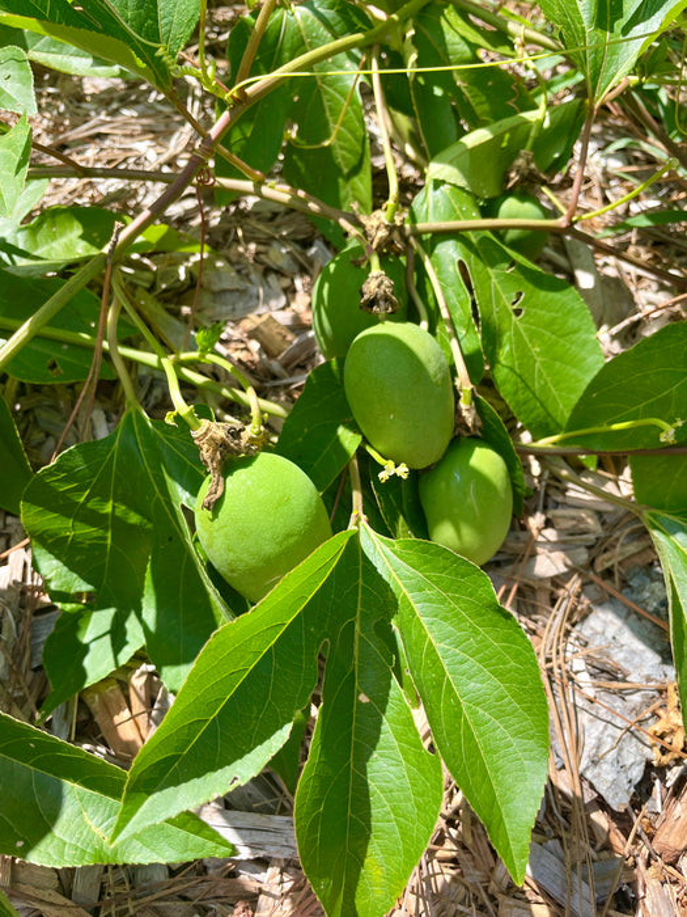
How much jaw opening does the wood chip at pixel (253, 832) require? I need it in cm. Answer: 1.7
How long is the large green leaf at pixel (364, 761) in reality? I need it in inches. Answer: 4.8
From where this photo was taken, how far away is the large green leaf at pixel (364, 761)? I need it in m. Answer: 0.388
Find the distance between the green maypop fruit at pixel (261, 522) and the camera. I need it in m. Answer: 0.395
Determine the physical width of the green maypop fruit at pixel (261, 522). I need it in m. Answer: 0.044
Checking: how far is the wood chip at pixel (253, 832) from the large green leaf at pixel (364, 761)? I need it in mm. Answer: 83
